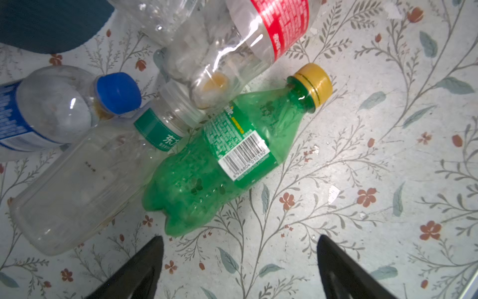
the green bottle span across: 52 millimeters
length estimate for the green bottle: 145 millimeters
